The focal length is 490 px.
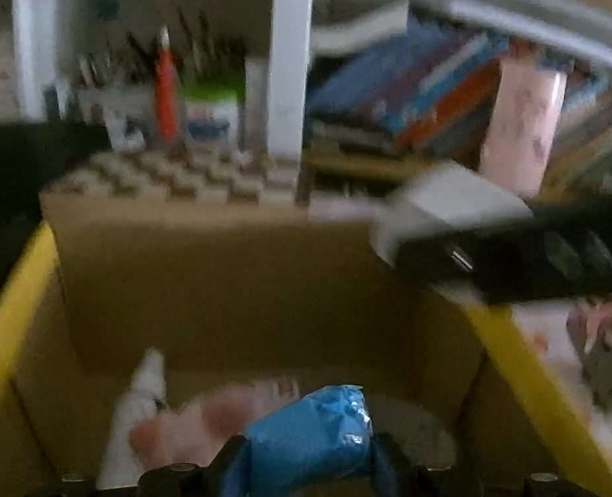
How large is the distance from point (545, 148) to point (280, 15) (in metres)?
0.351

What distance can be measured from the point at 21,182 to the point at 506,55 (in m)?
0.620

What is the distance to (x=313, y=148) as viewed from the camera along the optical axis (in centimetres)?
62.1

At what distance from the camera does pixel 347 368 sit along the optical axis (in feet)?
1.086

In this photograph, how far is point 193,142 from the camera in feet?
2.193

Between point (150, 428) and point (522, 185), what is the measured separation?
1.736ft

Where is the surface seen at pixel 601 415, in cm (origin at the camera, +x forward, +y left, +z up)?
(31.1, -22.8, -12.0)

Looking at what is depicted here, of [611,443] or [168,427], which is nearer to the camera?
[168,427]

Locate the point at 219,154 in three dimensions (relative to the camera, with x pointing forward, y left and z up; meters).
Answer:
(0.573, 0.102, 0.113)

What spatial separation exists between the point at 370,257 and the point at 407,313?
0.050 metres

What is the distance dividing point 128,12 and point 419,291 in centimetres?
77.7

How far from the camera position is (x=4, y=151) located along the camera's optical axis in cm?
57.3

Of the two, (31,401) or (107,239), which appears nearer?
(31,401)

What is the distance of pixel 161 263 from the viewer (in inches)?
11.01

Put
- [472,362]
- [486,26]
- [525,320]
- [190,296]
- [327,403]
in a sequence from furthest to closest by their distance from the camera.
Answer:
1. [486,26]
2. [525,320]
3. [190,296]
4. [472,362]
5. [327,403]

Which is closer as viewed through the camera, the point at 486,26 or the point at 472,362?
the point at 472,362

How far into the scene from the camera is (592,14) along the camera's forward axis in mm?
564

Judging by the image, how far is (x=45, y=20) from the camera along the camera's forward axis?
64.5 cm

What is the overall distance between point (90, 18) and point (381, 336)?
2.636 ft

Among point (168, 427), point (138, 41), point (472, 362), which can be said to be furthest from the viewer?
point (138, 41)

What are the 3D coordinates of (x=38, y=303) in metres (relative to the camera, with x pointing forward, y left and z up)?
(0.228, 0.139, -0.024)

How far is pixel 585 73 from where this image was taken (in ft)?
1.876

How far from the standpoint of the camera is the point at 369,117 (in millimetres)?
644
